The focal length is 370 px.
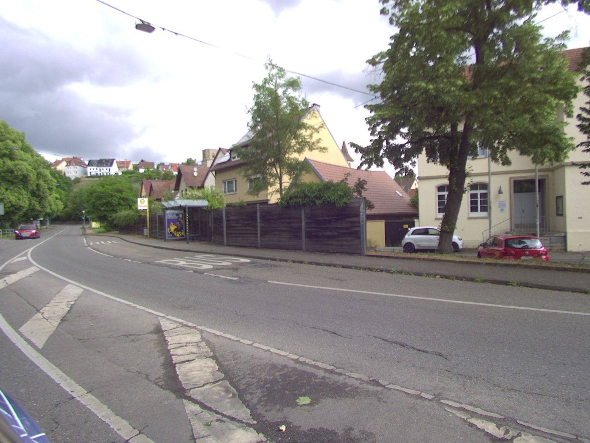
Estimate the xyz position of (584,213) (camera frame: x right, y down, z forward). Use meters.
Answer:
(15.25, -0.42, 19.17)

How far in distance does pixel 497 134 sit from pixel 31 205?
65.8m

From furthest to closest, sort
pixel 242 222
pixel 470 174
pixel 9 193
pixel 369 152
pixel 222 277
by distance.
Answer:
1. pixel 9 193
2. pixel 242 222
3. pixel 369 152
4. pixel 470 174
5. pixel 222 277

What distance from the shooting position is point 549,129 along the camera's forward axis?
12.7 metres

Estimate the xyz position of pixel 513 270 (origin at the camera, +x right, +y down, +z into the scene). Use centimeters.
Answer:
(547, 119, 912)

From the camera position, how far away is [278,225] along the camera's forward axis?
1657 centimetres

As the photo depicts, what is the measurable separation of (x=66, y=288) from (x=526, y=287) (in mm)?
10584

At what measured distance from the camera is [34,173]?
5214cm

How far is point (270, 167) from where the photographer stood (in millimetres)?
18092

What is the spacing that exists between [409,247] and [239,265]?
1327cm

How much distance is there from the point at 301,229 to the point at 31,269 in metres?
9.96

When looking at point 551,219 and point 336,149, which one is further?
point 336,149

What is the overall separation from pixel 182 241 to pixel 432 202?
17.5m

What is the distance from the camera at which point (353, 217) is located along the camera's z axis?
1352 cm

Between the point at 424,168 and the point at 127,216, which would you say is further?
the point at 127,216

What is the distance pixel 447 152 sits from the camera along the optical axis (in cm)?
1427

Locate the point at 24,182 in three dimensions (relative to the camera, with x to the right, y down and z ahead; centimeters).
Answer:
(-3793, -530, 5204)

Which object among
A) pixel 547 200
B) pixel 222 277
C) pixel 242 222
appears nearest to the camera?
pixel 222 277

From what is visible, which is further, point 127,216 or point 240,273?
point 127,216

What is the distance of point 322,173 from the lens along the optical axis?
28.9 m

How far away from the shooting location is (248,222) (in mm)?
18196

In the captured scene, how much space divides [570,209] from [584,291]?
1549 centimetres

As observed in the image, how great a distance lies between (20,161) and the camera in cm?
5169
